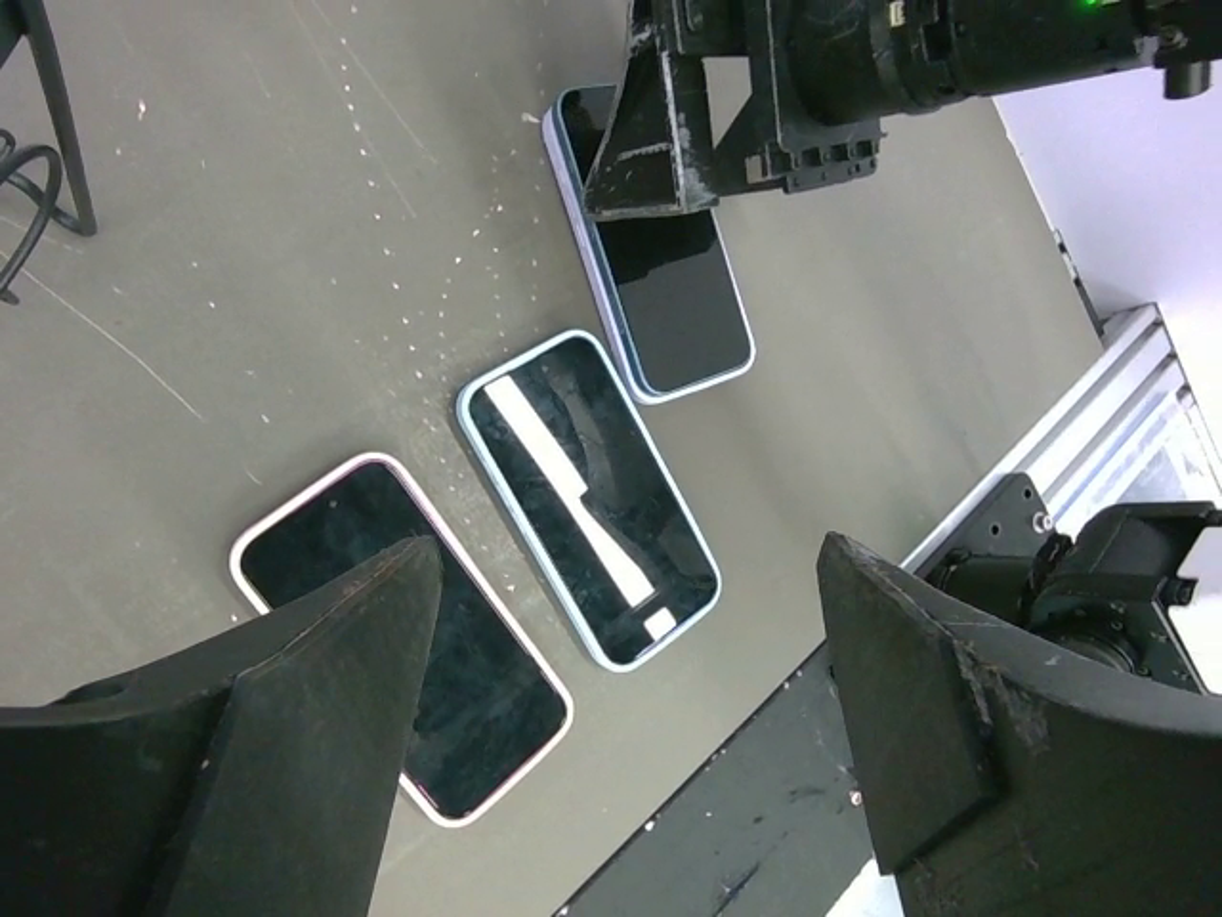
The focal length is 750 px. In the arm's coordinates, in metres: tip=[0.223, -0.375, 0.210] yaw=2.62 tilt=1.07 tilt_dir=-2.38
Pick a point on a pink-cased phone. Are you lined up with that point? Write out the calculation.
Pink-cased phone: at (482, 692)
Spot straight below the gripper: (423, 554)
Offset right in the picture ≈ 0.025 m
Offset up in the picture ≈ -0.058 m
Picture right, in the arm's axes = (cos(yaw), sin(yaw)) = (cos(2.62), sin(2.62)) = (-0.867, 0.498)
Picture up, in the arm's axes = (-sin(yaw), cos(yaw)) = (-0.498, -0.867)
Move = offset right · picture right + offset up · picture up = 0.025 · (-0.867, 0.498) + (-0.058) · (-0.498, -0.867) = (0.007, 0.063) m
New position = tip + move = (0.223, -0.375) + (0.007, 0.063) = (0.230, -0.312) m
Length of the move = √(0.007² + 0.063²) = 0.063 m
Lined up (within 0.02 m)? 0.063 ≥ 0.02, so no
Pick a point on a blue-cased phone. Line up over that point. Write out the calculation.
Blue-cased phone: at (589, 501)
Spot straight below the gripper: (423, 554)
Offset right in the picture ≈ 0.073 m
Offset up in the picture ≈ 0.025 m
Picture right, in the arm's axes = (cos(yaw), sin(yaw)) = (cos(2.62), sin(2.62)) = (-0.867, 0.498)
Picture up, in the arm's axes = (-sin(yaw), cos(yaw)) = (-0.498, -0.867)
Move = offset right · picture right + offset up · picture up = 0.073 · (-0.867, 0.498) + 0.025 · (-0.498, -0.867) = (-0.076, 0.015) m
New position = tip + move = (0.223, -0.375) + (-0.076, 0.015) = (0.147, -0.360) m
Length of the move = √((-0.076)² + 0.015²) = 0.077 m
Lined up to begin with (within 0.02 m)? 0.077 ≥ 0.02, so no
